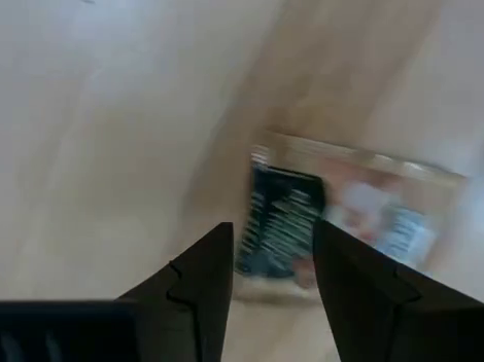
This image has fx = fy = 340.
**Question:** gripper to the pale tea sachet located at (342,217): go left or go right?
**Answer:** Right

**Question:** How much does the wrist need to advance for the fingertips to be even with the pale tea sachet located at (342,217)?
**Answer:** Approx. 0.7 inches

